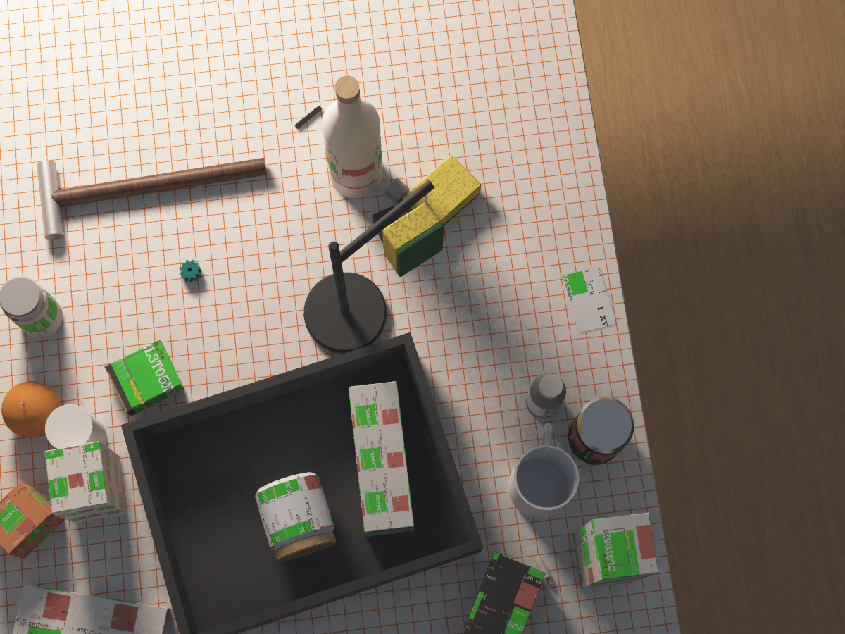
If I drew a straight line from point (491, 627) to point (122, 434), how long would it be? Use centimeters. Round it. Number only.

56

Of the bottle at pixel (546, 396) and point (654, 421), which has the smaller depth?

bottle at pixel (546, 396)

How far is the bottle at pixel (546, 396) away from the box at pixel (144, 377)? Use centimeters. Round it. Number only.

54

From the camera's point of view, which is nearer: point (491, 627) or point (491, 48)?

point (491, 627)

Tell me how far it is between the cube at pixel (397, 191) and point (654, 421). Use centimeters. Round it. Number only.

87

